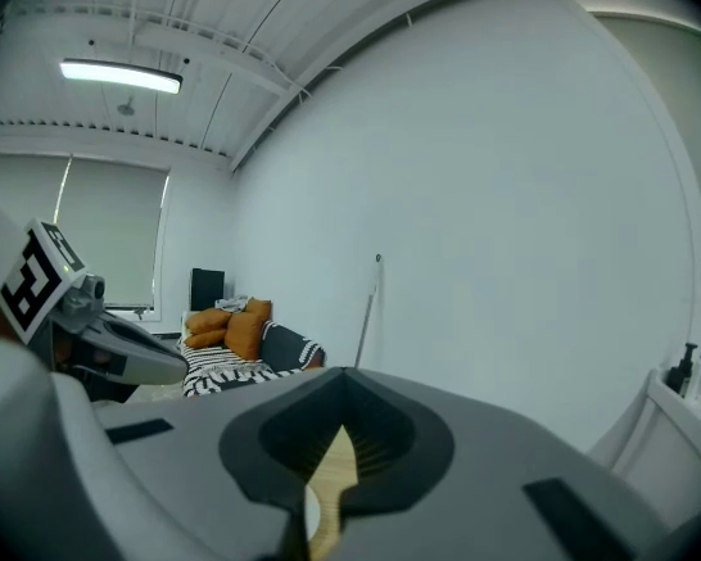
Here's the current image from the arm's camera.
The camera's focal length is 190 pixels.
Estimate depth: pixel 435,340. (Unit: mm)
Roughly 645 millimeters.
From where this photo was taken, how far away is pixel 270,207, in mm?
Roughly 1624 millimeters.
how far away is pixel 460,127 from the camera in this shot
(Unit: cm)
Roughly 56.8 centimeters.
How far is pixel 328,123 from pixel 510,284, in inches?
Roughly 55.4 inches.
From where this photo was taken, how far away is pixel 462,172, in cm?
Roughly 58.0 centimeters.
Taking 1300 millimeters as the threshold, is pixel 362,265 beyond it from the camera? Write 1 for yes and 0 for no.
0
